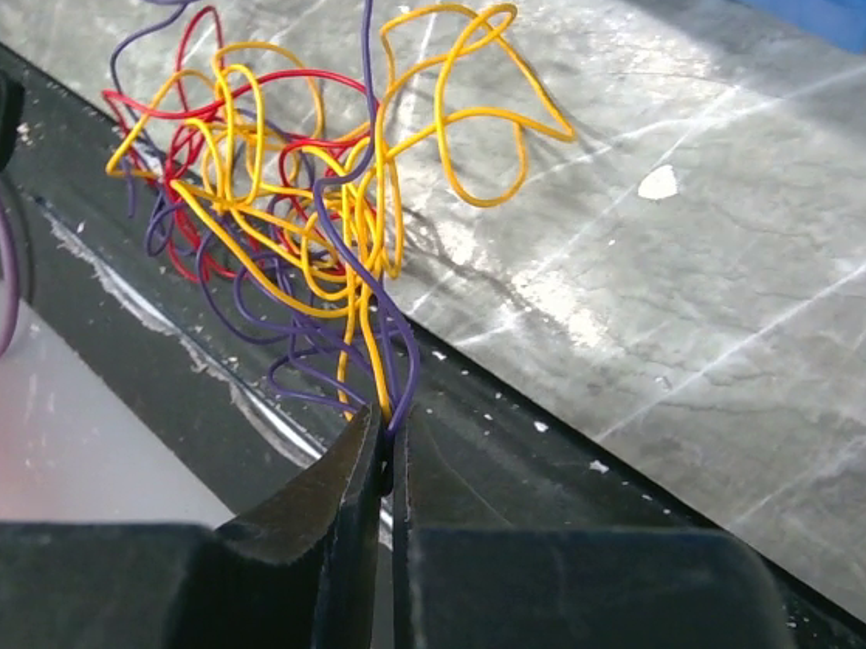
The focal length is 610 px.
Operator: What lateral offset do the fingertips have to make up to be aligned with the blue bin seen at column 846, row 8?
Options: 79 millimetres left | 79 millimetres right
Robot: 79 millimetres right
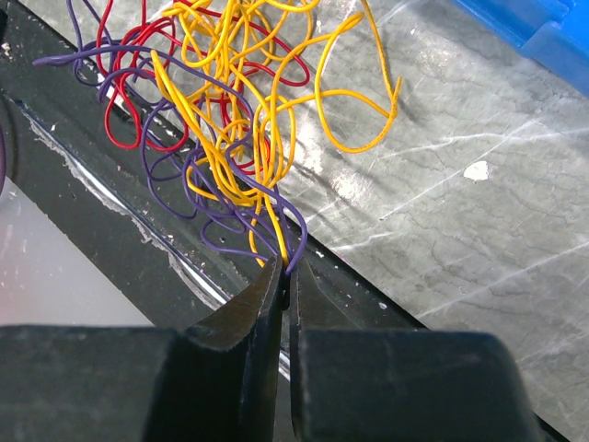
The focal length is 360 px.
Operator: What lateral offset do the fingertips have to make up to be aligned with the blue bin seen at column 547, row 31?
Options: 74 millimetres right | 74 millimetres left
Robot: 74 millimetres right
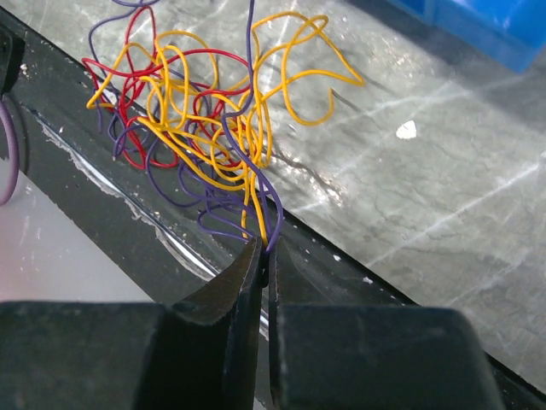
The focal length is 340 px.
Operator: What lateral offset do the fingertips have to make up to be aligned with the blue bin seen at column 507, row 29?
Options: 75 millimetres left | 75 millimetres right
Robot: 75 millimetres right
